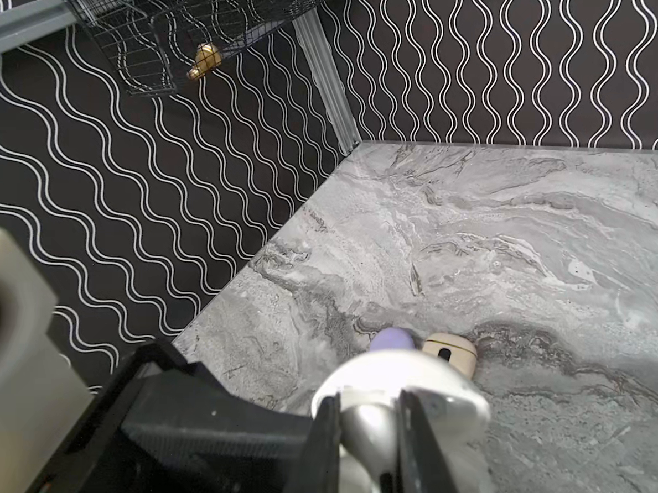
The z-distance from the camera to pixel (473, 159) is 59.9 cm.
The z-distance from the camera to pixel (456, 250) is 47.6 cm.
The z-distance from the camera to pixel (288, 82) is 71.8 cm.
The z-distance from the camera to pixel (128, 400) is 13.5 cm.
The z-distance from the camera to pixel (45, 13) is 42.9 cm.
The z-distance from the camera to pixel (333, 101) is 79.2 cm.
